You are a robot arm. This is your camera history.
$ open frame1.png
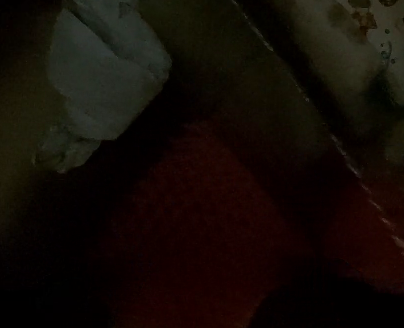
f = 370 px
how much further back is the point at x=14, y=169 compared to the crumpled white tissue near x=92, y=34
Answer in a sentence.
Taking the crumpled white tissue near x=92, y=34 as the reference, the point at x=14, y=169 is farther away by 29mm.
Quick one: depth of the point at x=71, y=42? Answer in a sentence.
From where the picture was taken, the point at x=71, y=42 is about 123mm away.
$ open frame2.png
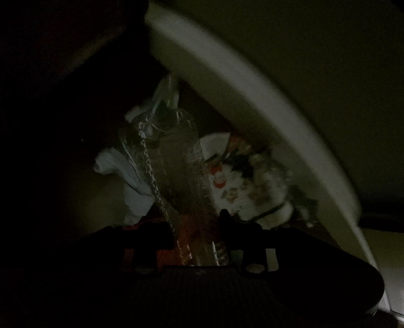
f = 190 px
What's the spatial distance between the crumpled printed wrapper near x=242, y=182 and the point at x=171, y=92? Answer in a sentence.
The direct distance between the crumpled printed wrapper near x=242, y=182 and the point at x=171, y=92 works out to 183mm.
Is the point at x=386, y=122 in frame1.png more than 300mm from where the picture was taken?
no
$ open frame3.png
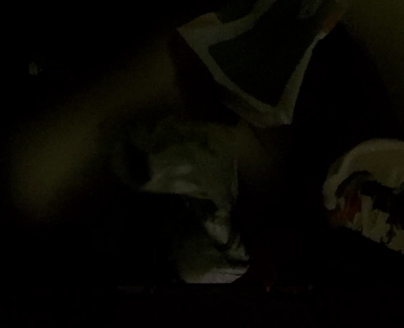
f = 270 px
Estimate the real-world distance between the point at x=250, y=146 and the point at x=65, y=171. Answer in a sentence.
The estimated distance from the point at x=65, y=171 to the point at x=250, y=146 is 105mm.
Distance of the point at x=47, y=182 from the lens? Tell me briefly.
Measured from the camera, the point at x=47, y=182 is 132mm away.
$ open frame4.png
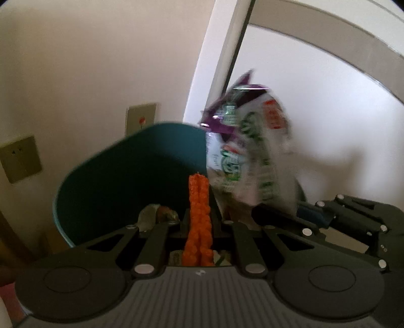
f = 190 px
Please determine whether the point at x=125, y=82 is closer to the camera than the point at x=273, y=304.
no
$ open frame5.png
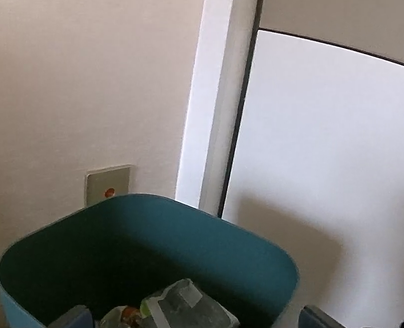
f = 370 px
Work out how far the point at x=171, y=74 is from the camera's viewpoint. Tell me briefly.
The depth of the point at x=171, y=74 is 513mm.
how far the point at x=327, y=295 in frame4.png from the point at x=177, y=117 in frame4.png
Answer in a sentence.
The point at x=327, y=295 in frame4.png and the point at x=177, y=117 in frame4.png are 463mm apart.
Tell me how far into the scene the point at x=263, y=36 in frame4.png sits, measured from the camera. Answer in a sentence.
From where the picture was taken, the point at x=263, y=36 in frame4.png is about 317mm away.
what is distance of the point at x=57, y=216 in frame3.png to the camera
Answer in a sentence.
From the lens, the point at x=57, y=216 in frame3.png is about 136mm away.
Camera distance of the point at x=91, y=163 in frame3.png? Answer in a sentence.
The point at x=91, y=163 in frame3.png lies at roughly 135mm from the camera.
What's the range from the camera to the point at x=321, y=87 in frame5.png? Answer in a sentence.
From where the picture was taken, the point at x=321, y=87 in frame5.png is about 455mm away.
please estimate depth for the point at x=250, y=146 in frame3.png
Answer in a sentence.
The estimated depth of the point at x=250, y=146 in frame3.png from the camera is 153mm.
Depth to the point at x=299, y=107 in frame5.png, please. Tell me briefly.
The point at x=299, y=107 in frame5.png sits 486mm from the camera.
